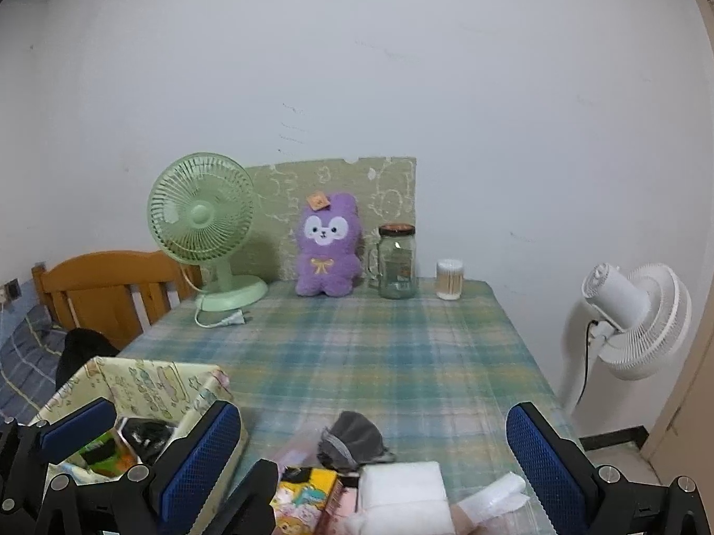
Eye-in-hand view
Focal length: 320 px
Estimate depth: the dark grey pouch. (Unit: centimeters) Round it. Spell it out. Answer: twenty-eight centimetres
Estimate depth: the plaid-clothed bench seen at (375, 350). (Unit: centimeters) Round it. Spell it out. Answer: forty-eight centimetres
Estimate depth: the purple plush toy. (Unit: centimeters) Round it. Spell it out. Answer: sixty-four centimetres
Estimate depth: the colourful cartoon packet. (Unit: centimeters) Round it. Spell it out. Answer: twenty-one centimetres
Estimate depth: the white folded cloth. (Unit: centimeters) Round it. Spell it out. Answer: twenty-one centimetres
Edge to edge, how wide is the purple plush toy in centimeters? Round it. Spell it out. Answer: thirteen centimetres
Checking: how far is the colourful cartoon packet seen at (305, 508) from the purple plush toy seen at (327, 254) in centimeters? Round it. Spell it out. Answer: fifty centimetres
